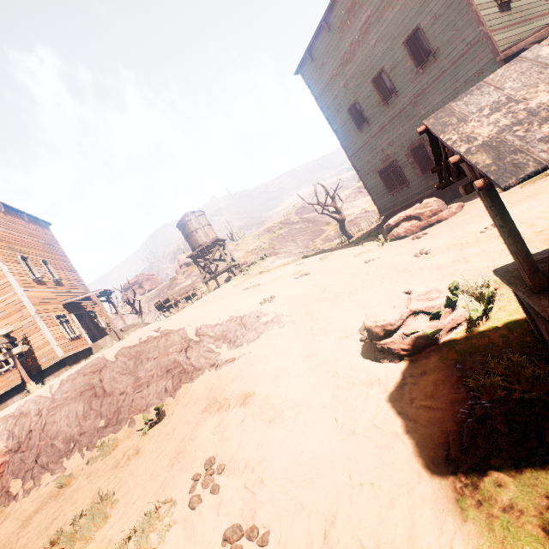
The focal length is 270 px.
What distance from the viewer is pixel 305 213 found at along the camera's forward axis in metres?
57.2

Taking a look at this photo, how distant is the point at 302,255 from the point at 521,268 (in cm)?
2117

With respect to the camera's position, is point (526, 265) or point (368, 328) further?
point (368, 328)

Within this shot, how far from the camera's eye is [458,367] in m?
3.04

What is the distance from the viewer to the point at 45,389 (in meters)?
9.61

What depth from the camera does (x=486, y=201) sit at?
2.04 meters

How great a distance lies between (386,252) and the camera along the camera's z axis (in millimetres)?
10219

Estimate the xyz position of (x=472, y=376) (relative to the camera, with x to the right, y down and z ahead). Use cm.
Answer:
(202, 104, 281)

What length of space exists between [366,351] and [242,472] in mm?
2497

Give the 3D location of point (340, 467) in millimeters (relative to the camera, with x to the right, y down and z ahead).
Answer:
(632, 1864, 2645)

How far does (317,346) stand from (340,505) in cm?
357

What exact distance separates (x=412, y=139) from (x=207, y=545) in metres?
15.9

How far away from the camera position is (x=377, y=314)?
162 inches

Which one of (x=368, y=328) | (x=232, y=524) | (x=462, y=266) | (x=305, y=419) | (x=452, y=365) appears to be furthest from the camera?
(x=462, y=266)

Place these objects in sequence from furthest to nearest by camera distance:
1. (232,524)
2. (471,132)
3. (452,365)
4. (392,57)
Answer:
(392,57), (452,365), (232,524), (471,132)

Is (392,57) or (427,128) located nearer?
(427,128)

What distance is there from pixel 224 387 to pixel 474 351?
17.6ft

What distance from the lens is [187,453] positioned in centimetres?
464

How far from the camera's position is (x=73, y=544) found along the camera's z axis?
12.6 ft

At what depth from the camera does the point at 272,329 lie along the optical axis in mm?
8328

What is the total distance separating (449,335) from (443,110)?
9.17 ft

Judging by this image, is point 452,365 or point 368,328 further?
point 368,328

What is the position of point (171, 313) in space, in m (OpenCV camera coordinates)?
(-7.40, 2.82, 19.83)
